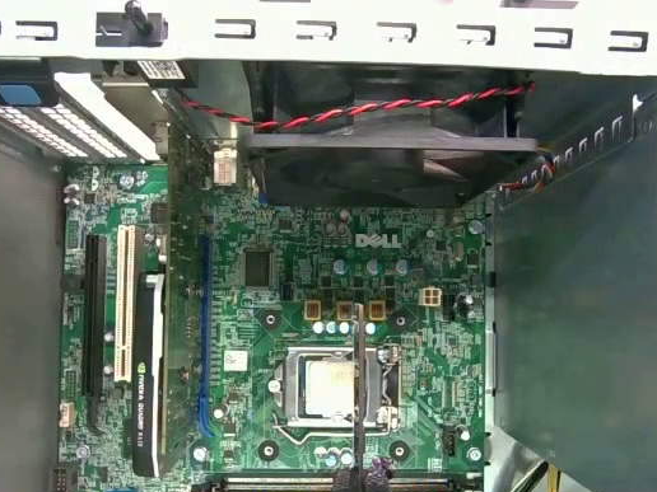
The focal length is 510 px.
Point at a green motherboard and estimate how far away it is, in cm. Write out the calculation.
Pixel: (264, 281)
Edge pixels: (62, 350), (482, 366)
Size in pixels = √((482 - 62)² + (366 - 350)²) = 420 px
Real size ≈ 24.3 cm
Distance from the camera = focal length × real size / size in pixels = 510 × 24.3 / 420 = 29.5 cm
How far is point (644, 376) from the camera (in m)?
0.163
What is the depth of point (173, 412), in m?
0.228
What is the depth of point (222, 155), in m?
0.268
